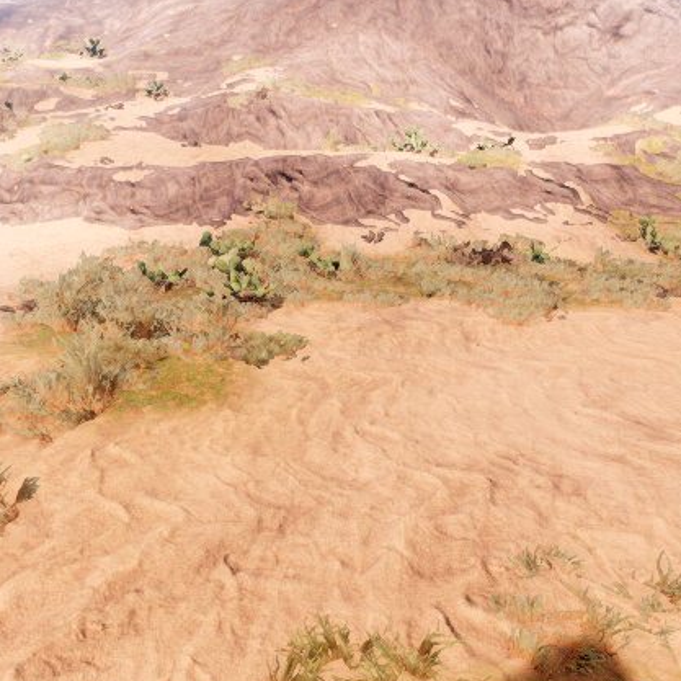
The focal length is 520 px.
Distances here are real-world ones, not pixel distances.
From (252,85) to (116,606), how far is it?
15008mm

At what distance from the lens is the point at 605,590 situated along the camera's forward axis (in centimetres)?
175

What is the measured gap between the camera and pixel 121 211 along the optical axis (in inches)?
415

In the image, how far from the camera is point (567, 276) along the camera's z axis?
7.58 metres

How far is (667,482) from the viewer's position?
2450 millimetres

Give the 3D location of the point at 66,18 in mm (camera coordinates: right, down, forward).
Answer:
(-12436, -14433, 25490)

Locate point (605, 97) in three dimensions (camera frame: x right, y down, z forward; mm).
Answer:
(8683, -7854, 17690)

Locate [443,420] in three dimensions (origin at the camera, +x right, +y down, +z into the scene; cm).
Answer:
(62, 50, 311)

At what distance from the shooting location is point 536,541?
2.02m

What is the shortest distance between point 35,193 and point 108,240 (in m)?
2.78

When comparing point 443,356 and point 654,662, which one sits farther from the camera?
point 443,356

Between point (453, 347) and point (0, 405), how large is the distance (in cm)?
330

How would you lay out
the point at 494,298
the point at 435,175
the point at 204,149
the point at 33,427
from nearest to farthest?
the point at 33,427 < the point at 494,298 < the point at 435,175 < the point at 204,149

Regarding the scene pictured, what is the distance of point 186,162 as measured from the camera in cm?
1148

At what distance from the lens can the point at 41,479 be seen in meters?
2.46

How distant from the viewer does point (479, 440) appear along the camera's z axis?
9.35 ft

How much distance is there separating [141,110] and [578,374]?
48.0 feet

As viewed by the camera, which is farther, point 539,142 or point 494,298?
point 539,142

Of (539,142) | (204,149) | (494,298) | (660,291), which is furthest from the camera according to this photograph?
(539,142)

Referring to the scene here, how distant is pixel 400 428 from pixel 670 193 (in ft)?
36.8

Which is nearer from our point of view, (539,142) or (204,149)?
(204,149)

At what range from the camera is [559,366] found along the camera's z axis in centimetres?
403

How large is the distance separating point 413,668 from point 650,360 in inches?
146
